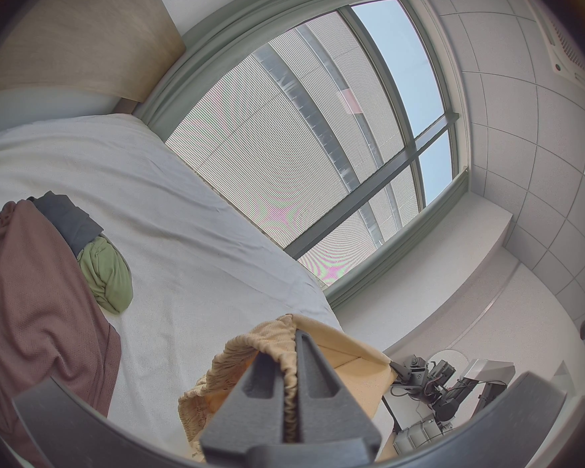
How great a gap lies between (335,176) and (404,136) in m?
0.90

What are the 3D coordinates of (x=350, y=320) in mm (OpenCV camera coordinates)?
(743, 1084, 1969)

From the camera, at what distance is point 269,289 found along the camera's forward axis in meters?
0.74

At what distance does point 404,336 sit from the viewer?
1525 mm

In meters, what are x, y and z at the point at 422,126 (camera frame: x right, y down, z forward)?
(1.440, -1.199, 1.469)

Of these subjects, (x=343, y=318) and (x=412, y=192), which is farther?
(x=343, y=318)

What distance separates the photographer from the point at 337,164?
140.8cm

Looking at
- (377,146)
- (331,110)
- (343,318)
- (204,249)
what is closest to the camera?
(204,249)

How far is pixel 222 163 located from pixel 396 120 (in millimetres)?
1613

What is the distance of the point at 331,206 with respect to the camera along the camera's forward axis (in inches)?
63.55

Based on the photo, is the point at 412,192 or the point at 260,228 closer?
the point at 260,228

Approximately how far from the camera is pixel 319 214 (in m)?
1.62

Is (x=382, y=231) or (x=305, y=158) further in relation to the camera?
(x=382, y=231)

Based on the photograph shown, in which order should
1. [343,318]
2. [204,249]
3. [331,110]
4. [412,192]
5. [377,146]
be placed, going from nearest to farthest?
[204,249] < [331,110] < [377,146] < [412,192] < [343,318]

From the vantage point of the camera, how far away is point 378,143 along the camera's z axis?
55.89 inches

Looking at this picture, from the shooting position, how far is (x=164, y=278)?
1.072ft

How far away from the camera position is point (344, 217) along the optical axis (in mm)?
1538

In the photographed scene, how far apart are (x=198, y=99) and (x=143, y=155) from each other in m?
0.50

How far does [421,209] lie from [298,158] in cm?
182.7

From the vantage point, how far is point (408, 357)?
1.73 metres

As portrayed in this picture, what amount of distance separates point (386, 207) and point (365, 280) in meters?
0.89

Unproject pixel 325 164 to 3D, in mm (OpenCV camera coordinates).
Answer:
(272, -576, 1371)

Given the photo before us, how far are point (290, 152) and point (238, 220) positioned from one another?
25.53 inches
